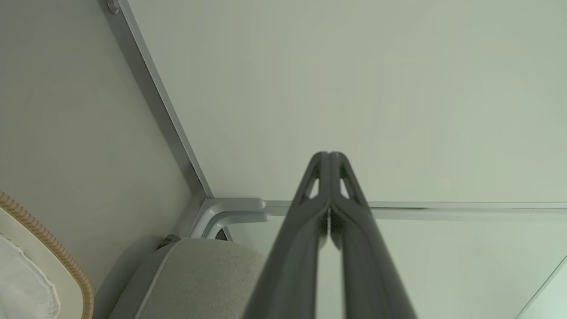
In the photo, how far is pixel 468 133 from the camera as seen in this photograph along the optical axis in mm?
609

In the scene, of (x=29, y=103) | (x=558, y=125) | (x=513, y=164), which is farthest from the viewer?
(x=513, y=164)

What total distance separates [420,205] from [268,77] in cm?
55.3

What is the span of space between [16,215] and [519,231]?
1.086 m

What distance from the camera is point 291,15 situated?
52.6 centimetres

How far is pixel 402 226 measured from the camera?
0.858m

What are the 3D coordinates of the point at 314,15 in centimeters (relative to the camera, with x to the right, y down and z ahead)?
(5.7, -26.3, 51.9)

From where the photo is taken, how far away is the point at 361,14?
0.498 metres

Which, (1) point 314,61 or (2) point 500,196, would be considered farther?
(2) point 500,196

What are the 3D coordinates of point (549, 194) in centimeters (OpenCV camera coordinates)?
(69.7, 9.4, 67.8)

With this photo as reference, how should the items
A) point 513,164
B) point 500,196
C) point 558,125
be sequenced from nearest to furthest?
point 558,125 → point 513,164 → point 500,196

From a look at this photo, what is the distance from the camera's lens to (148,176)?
0.763 m

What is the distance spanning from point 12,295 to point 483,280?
1236 millimetres

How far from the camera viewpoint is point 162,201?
819mm

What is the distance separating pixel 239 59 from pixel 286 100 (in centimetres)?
13.0

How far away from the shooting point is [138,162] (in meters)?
0.730

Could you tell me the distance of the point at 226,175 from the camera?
0.851 m

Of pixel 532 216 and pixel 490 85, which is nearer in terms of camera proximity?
pixel 490 85

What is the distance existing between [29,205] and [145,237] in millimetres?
293

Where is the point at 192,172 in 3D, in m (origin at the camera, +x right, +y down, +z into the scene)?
(-0.280, 0.038, 0.959)

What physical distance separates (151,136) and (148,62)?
0.196 meters

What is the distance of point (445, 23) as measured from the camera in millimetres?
472

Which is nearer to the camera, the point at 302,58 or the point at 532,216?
the point at 302,58
